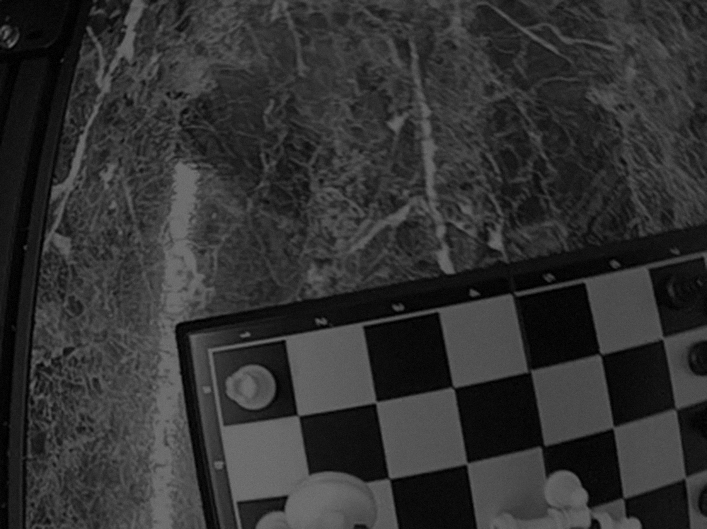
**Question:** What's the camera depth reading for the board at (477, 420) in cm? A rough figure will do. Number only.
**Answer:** 23

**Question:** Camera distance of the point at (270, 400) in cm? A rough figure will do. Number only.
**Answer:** 23

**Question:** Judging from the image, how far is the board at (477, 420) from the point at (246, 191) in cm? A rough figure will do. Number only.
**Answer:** 14

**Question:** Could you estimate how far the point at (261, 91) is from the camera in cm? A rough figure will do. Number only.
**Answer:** 27

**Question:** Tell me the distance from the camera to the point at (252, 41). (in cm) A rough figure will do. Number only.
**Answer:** 28

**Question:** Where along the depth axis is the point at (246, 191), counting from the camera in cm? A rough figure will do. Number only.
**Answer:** 26

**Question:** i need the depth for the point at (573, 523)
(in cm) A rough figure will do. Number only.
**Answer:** 21

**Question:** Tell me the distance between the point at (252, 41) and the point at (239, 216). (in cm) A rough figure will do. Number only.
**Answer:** 9

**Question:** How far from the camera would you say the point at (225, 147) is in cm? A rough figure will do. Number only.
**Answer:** 27

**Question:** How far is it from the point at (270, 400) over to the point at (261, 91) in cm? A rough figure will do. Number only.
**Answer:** 15

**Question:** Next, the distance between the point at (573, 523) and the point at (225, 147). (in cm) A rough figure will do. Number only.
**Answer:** 23

